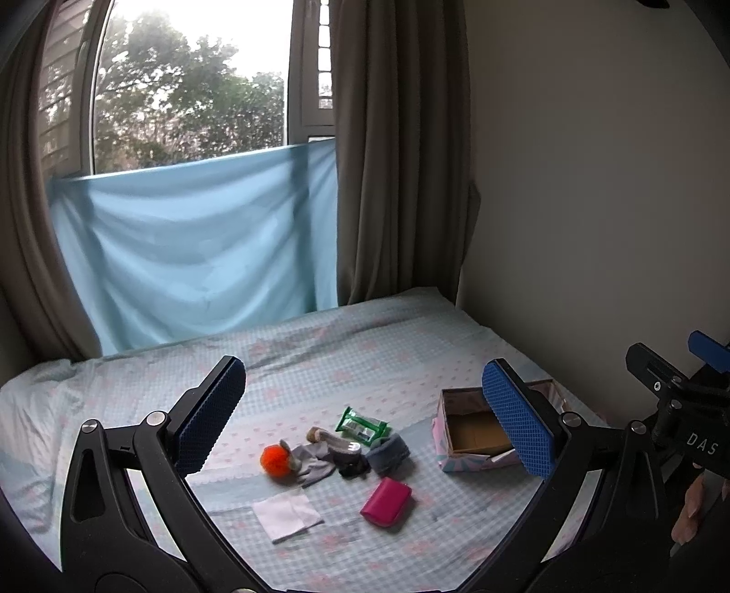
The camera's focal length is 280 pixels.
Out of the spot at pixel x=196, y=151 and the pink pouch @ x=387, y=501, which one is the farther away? the spot at pixel x=196, y=151
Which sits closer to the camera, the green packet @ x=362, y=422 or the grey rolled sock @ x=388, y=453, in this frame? the grey rolled sock
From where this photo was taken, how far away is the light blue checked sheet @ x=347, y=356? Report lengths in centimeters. 87.7cm
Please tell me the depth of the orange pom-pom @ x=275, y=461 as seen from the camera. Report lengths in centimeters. 49.1cm
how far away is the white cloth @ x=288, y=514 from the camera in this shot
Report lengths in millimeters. 423mm
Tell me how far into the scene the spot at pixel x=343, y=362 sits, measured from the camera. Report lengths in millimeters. 856mm
